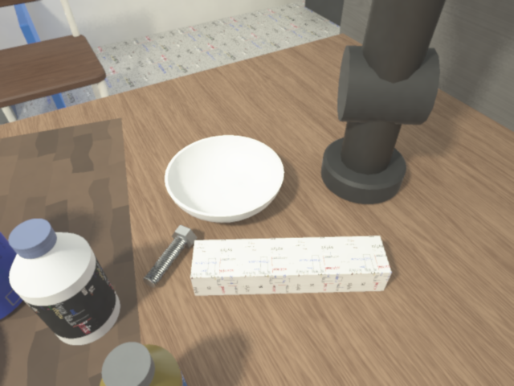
Estimate the camera's range to the bolt near (170, 255).
a) 16in
b) 27in
=> a) 16in
In this picture, how far from the camera is the box near (289, 265)?
a) 85in
b) 27in
c) 48in
d) 15in
=> d) 15in
Looking at this photo, would you say point (114, 379) is nearer to the camera than the bowl near (224, 178)?
a) No
b) Yes
=> b) Yes
Which sits further from the lens, the bottle near (63, 282) or point (97, 322)?
a) point (97, 322)
b) the bottle near (63, 282)
=> a) point (97, 322)
Work out which of point (85, 264) and point (336, 190) is closer to the camera.
a) point (85, 264)
b) point (336, 190)
=> a) point (85, 264)
